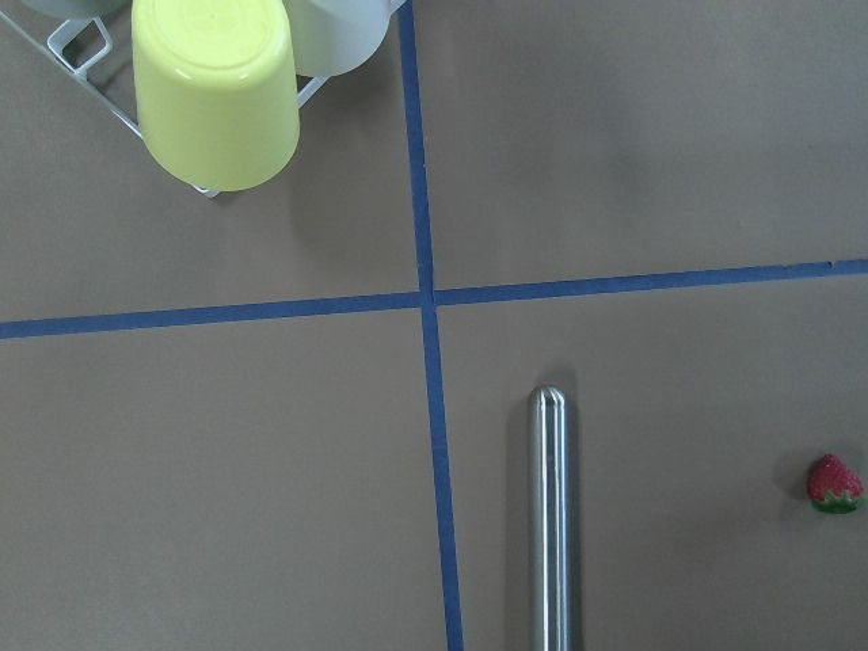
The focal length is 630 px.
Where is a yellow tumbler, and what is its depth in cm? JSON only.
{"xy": [212, 60], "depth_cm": 23.5}
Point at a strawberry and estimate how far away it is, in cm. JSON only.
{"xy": [836, 488], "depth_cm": 38.2}
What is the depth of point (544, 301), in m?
0.398
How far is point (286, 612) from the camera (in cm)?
38.5
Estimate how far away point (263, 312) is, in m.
0.388
